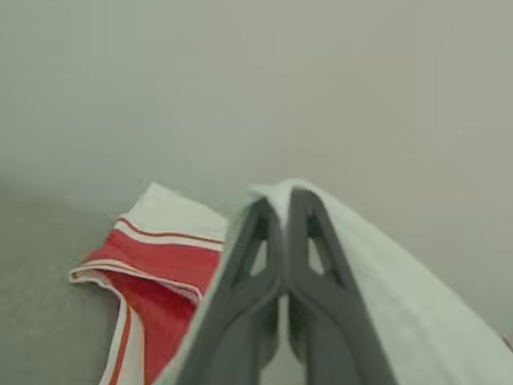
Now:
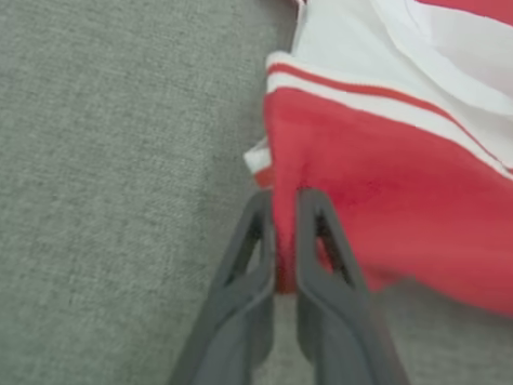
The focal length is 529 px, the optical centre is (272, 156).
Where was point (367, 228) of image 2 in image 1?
out of view
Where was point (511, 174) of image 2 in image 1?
out of view
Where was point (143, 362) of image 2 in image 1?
out of view
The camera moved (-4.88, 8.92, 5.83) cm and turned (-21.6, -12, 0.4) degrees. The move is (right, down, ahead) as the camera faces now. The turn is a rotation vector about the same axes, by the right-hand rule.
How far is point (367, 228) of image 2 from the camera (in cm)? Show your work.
Same point in image 1: out of view, so can't triangulate
Estimated depth ≈ 12.7 cm
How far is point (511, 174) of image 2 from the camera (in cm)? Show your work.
Same point in image 1: out of view, so can't triangulate
Estimated depth ≈ 15.4 cm
